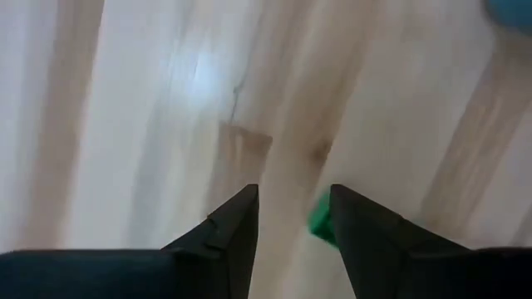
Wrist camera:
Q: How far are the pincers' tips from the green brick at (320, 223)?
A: 0.108 m
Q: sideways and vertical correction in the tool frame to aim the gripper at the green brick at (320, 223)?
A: 0.030 m to the right, then 0.067 m down
